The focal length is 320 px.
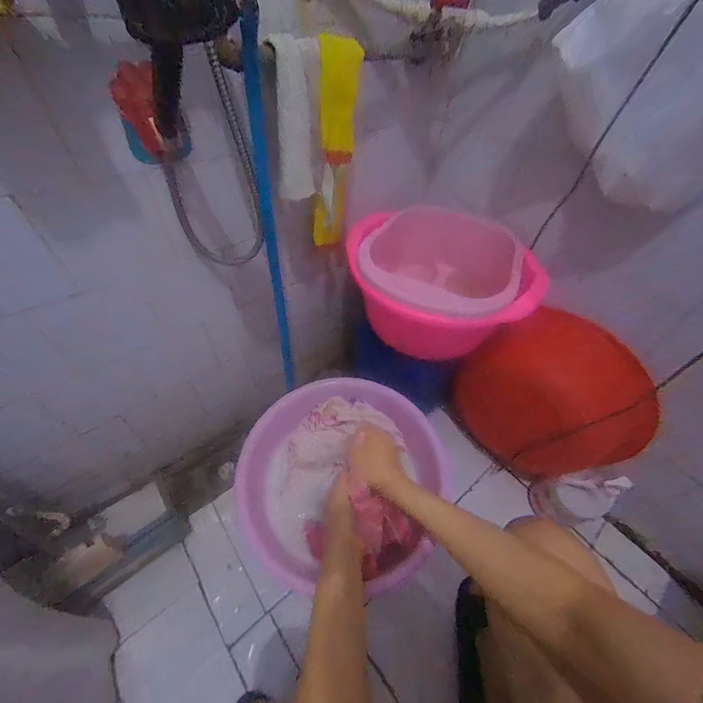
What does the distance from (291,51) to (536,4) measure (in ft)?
1.381

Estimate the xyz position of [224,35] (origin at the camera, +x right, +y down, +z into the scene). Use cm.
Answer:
(-14.2, -35.2, 35.4)

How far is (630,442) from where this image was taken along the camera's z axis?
803mm

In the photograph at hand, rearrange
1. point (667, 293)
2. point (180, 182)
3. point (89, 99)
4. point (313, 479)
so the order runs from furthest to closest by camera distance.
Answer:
point (667, 293) → point (313, 479) → point (180, 182) → point (89, 99)

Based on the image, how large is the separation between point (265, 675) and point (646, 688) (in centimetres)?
73.3

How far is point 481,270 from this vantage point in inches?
32.33

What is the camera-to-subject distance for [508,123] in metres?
0.663

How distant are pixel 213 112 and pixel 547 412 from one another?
104.1 cm

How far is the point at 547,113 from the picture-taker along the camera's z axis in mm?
584

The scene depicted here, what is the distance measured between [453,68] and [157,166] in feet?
2.105

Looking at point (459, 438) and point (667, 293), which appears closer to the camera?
point (667, 293)

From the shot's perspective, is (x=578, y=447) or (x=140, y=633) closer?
(x=140, y=633)

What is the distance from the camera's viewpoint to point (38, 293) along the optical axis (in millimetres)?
493

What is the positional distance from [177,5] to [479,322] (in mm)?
600

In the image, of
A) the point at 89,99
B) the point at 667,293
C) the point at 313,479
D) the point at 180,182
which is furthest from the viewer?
the point at 667,293

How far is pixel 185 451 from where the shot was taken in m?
0.941

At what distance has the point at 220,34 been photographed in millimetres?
353

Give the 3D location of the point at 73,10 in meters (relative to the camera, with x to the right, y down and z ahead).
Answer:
(-0.286, -0.351, 0.327)

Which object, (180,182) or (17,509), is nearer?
(180,182)

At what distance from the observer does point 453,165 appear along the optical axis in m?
0.833

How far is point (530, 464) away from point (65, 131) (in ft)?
4.096

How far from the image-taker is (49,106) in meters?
0.367

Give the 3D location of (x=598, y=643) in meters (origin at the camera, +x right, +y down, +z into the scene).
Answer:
(0.233, 0.274, 0.299)
